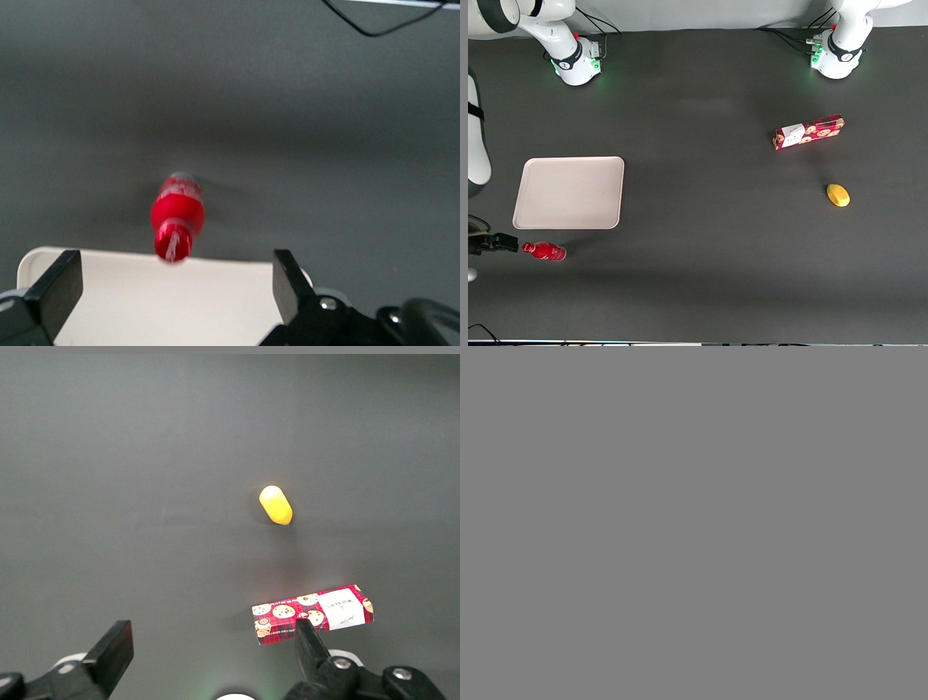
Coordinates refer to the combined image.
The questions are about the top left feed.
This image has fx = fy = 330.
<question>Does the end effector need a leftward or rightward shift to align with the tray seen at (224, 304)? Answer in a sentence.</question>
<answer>To reach the tray seen at (224, 304), the hand has to go right.</answer>
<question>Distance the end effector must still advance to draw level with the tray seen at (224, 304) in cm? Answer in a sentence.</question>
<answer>Moving straight along its axis, the tool tip reaches the level of the tray seen at (224, 304) after 24.8 cm.</answer>
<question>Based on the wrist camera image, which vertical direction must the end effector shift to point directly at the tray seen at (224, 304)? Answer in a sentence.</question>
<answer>In the gripper's camera frame, the direction toward the tray seen at (224, 304) is down.</answer>
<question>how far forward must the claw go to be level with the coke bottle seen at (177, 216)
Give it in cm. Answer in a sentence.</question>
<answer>In the gripper's forward direction, the gap from the tips to the coke bottle seen at (177, 216) measures 12.4 cm.</answer>
